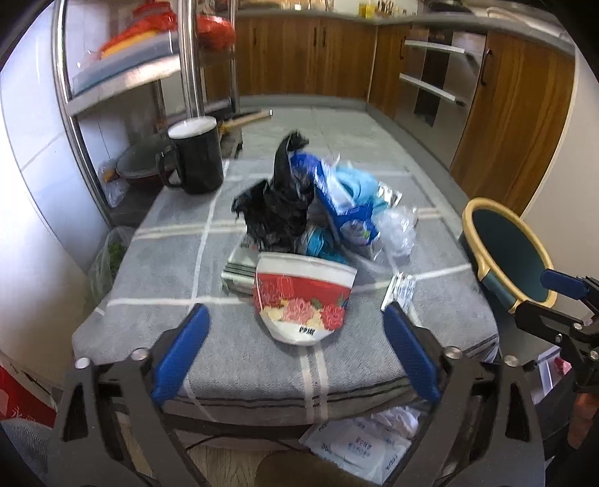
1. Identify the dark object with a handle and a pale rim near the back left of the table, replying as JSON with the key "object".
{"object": "mug"}
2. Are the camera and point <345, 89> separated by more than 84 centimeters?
yes
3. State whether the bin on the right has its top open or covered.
Open
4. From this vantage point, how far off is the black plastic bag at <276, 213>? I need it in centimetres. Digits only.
21.9
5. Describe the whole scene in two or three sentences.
A small table draped in a grey cloth with pale stripes stands in a kitchen, holding a dark mug and a pile of crumpled wrappers, plastic and other litter. A metal shelf unit is on the left, a bin with a tan rim is on the right, and wooden cabinets line the back. Dark gripper fingers with blue pads reach in from the bottom of the view.
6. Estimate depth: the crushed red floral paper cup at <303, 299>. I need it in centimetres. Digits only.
20.4
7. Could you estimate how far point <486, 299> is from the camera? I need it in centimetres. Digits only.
23.5
